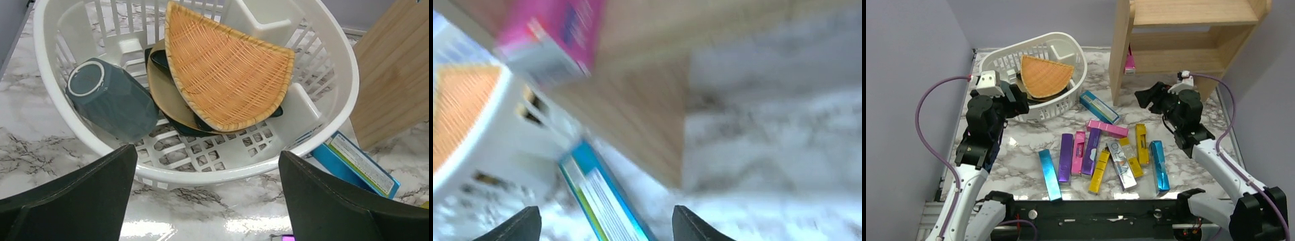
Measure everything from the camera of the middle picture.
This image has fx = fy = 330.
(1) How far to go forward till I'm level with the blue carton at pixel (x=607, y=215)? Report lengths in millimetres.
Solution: Approximately 110 millimetres.
